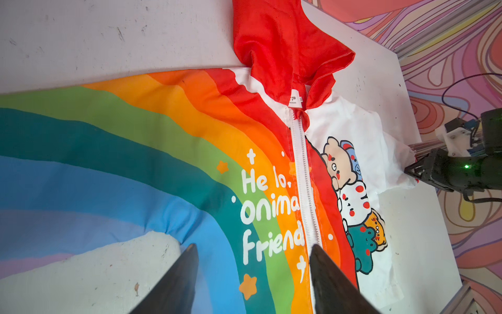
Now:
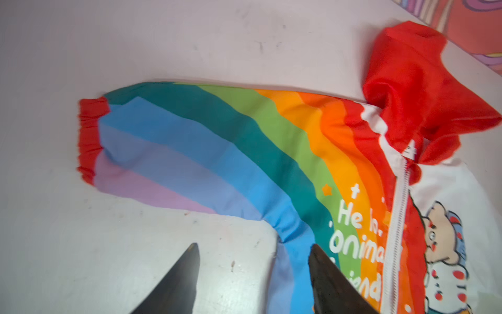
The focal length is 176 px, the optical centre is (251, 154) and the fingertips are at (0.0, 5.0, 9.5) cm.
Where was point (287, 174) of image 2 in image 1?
[159, 169]
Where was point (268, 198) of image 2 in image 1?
[146, 205]
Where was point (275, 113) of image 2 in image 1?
[123, 106]
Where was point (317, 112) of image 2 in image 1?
[176, 90]
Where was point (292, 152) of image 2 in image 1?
[158, 143]
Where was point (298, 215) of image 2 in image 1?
[193, 206]
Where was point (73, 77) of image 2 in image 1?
out of view
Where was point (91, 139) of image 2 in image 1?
out of view
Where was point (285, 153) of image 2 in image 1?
[151, 147]
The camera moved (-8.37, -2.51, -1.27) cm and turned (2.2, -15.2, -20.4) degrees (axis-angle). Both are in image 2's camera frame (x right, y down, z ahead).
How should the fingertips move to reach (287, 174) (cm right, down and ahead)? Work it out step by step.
In image 1: (159, 169)
Lens distortion: small
Without the rotation = (159, 169) rotated by (-2.2, 15.2, 20.4) degrees = (211, 152)
Shift in x = 211 - 287 = -76 px
Pixels from centre = 211 - 251 = -40 px
Depth = (focal length * move right - pixels from centre * move ahead) / shift = (176 * (-8.37) - (-40) * (-1.27)) / (-76) = (-1473.12 - 50.8) / (-76) = -1523.92 / (-76) = 20.1 cm
Right of the camera = (x - centre x) * depth / focal length = (287 - 251) * 20.1 / 176 = 4.1 cm
Down from the camera = (y - centre y) * depth / focal length = (174 - 154) * 20.1 / 176 = 2.3 cm
Offset = (right, down, depth) - fingertips = (4.1, 2.3, 20.1) - (0.0, 5.0, 9.5) = (4.1, -2.7, 10.6) cm
If I closed now, would that point be between the fingertips? no
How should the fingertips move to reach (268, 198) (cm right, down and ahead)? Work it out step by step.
In image 1: (146, 205)
Lens distortion: small
Without the rotation = (146, 205) rotated by (-2.2, 15.2, 20.4) degrees = (190, 178)
Shift in x = 190 - 268 = -78 px
Pixels from centre = 190 - 251 = -61 px
Depth = (focal length * move right - pixels from centre * move ahead) / shift = (176 * (-8.37) - (-61) * (-1.27)) / (-78) = (-1473.12 - 77.47) / (-78) = -1550.59 / (-78) = 19.9 cm
Right of the camera ~ 2.0 cm
Down from the camera ~ 4.7 cm
Offset = (right, down, depth) - fingertips = (2.0, 4.7, 19.9) - (0.0, 5.0, 9.5) = (2.0, -0.3, 10.4) cm
If I closed now, would that point be between the fingertips? no
